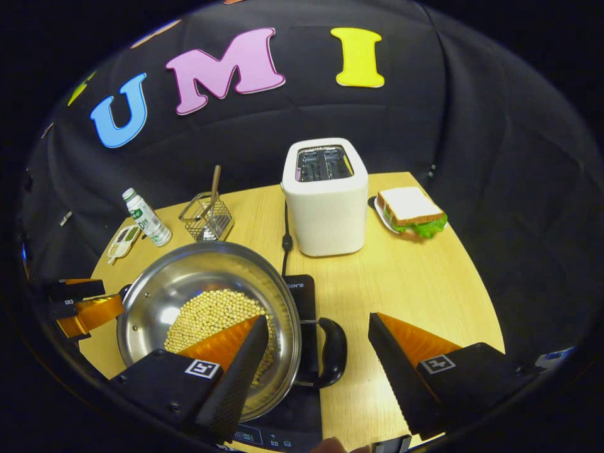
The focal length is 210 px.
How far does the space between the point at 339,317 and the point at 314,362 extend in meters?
0.10

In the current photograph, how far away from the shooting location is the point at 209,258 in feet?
0.88

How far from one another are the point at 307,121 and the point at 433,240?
21.86 inches

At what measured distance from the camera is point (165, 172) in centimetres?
67.6

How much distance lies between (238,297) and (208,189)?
64.6 cm

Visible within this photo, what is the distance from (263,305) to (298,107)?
640 millimetres

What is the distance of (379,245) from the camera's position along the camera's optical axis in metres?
0.37

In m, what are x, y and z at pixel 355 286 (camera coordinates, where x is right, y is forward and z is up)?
(0.086, 0.312, -0.112)

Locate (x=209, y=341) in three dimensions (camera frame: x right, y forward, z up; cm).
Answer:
(-5.9, 9.7, -7.9)

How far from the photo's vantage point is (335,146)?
0.38 meters

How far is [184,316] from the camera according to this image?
25.1 centimetres

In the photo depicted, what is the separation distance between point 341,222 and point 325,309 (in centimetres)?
15.6

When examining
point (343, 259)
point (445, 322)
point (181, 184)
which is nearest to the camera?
point (445, 322)

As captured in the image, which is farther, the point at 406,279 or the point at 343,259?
the point at 343,259

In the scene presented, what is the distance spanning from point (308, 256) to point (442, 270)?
25.4cm

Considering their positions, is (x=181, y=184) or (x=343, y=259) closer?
(x=343, y=259)

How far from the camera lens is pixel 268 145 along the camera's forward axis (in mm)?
654

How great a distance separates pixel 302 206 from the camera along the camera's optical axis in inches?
11.05

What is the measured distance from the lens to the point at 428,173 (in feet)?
2.51

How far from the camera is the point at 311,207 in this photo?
0.28 m

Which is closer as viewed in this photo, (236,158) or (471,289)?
(471,289)

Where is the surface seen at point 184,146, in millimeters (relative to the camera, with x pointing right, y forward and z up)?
(-448, 618, 342)

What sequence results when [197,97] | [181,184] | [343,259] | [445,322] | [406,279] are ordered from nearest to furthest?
1. [445,322]
2. [406,279]
3. [343,259]
4. [197,97]
5. [181,184]
